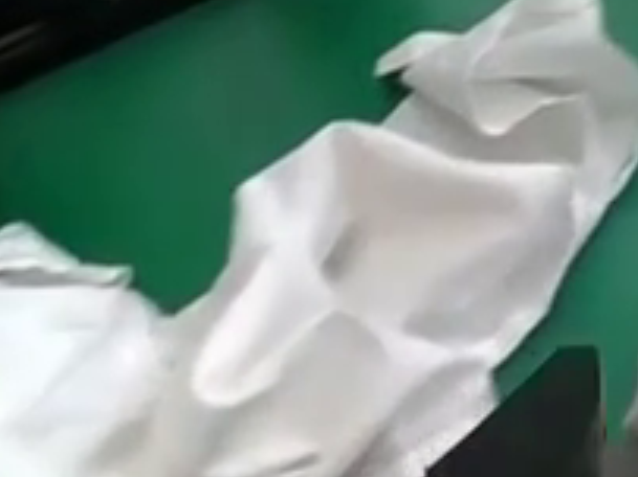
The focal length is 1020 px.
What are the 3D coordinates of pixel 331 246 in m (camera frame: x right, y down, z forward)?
(0.007, 0.003, 0.423)

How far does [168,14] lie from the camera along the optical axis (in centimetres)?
64.9

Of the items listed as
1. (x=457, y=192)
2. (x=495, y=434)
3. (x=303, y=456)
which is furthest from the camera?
(x=457, y=192)

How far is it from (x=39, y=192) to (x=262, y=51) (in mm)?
139

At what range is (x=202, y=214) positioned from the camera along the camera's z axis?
53.3 cm

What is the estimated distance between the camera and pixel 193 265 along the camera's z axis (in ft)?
1.686

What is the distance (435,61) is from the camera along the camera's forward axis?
48.5cm

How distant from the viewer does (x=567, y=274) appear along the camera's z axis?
0.422 m

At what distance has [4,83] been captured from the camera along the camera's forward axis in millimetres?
658

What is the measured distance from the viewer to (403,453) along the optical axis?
0.334 metres

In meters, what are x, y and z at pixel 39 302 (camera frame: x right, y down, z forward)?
(-0.098, 0.023, 0.413)

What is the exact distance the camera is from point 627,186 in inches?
17.22

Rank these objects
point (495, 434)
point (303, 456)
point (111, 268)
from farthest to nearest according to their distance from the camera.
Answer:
point (111, 268), point (303, 456), point (495, 434)

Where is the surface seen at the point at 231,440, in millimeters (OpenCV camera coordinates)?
(-25, 62, 329)

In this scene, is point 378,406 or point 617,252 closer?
point 378,406

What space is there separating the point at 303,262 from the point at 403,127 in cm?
14.1

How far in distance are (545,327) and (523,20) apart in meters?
0.161

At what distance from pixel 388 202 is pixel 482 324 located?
0.213 ft

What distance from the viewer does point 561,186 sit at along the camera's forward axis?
411 millimetres

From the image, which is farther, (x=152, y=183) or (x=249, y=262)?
(x=152, y=183)

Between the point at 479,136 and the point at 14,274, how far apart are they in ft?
0.647

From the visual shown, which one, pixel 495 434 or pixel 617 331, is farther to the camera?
pixel 617 331

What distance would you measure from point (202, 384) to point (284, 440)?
3.1 cm
